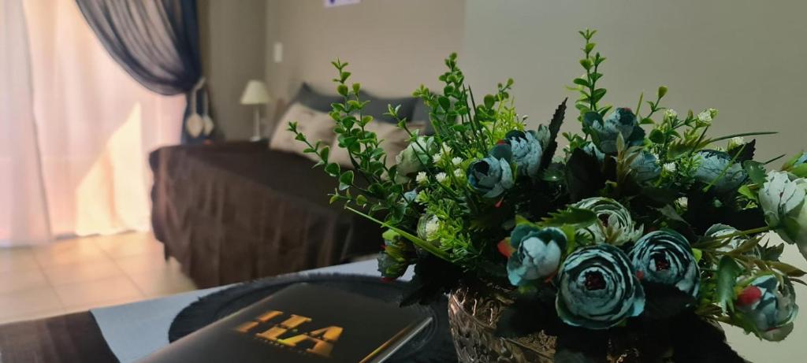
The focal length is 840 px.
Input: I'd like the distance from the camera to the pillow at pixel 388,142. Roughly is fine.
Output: I'd say 490 centimetres.
